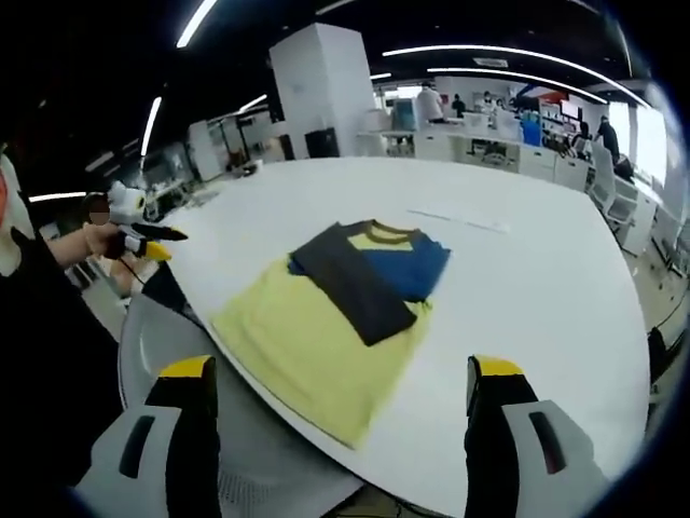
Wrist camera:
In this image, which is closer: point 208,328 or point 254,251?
point 208,328
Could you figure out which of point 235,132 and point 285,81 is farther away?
point 235,132
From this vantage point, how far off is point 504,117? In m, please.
1.49
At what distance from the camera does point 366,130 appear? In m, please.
2.58
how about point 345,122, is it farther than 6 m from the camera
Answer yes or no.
No
